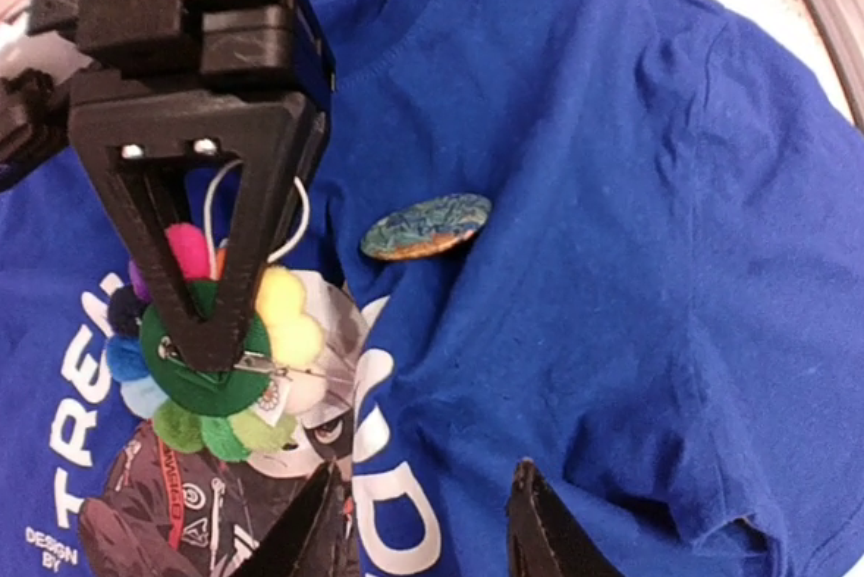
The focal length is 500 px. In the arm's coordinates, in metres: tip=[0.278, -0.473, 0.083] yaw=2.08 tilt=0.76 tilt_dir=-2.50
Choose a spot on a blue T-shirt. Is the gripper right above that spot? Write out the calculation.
Blue T-shirt: at (666, 323)
Where the gripper would land: (451, 450)
Offset right in the image ≈ 0.073 m
Offset up in the image ≈ 0.038 m
Image right, in the arm's axes = (cos(yaw), sin(yaw)) = (cos(2.08), sin(2.08)) = (-0.487, 0.873)
Image up, in the arm's axes = (-sin(yaw), cos(yaw)) = (-0.873, -0.487)
Move = offset right · image right + offset up · image up = 0.073 · (-0.487, 0.873) + 0.038 · (-0.873, -0.487) = (-0.069, 0.045) m
Goal = tip + move = (0.278, -0.473) + (-0.069, 0.045) = (0.209, -0.428) m
Distance to move = √((-0.069)² + 0.045²) = 0.082 m
Lined up (within 0.02 m)? 0.082 ≥ 0.02, so no
